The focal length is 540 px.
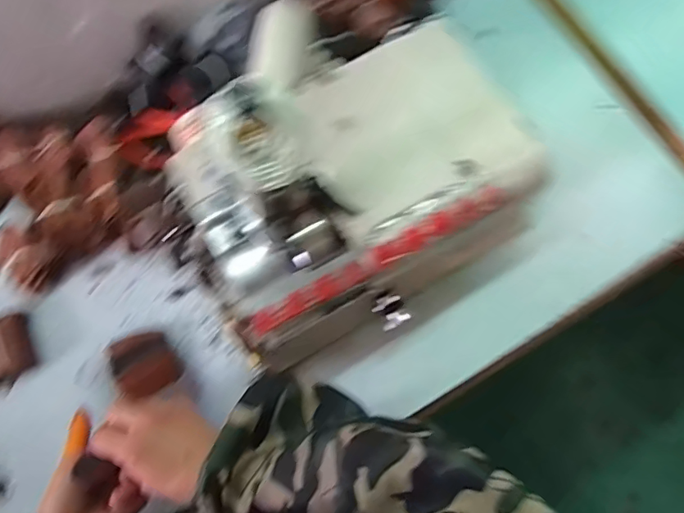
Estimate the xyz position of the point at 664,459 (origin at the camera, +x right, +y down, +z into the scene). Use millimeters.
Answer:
(770, 485, 1304)

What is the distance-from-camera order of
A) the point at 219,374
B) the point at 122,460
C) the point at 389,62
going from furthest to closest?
the point at 219,374 → the point at 389,62 → the point at 122,460

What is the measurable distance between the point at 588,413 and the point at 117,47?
125.4 cm

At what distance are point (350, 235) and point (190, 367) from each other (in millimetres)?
262

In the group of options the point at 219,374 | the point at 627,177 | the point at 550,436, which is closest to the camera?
the point at 219,374

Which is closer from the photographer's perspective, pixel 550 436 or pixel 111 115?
pixel 111 115

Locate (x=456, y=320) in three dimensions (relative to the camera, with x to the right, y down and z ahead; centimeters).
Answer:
(13.8, 7.8, 65.3)

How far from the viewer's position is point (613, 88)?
747 millimetres

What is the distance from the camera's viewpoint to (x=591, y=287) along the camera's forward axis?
2.156ft

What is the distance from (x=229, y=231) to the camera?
525mm

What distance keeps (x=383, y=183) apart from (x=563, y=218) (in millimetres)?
282

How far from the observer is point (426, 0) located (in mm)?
748

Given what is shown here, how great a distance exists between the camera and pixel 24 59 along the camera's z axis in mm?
570

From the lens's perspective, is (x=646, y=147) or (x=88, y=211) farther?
(x=646, y=147)

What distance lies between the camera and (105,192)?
60.5cm

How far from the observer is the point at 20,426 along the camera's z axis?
1.972ft

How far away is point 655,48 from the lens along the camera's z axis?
832 millimetres

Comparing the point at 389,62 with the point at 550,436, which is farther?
the point at 550,436

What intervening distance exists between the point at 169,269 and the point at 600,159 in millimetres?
573

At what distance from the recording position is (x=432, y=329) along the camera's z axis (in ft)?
2.130

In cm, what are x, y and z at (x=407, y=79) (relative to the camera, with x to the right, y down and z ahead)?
(6.9, -18.8, 57.1)

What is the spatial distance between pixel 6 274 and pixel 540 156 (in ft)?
2.028
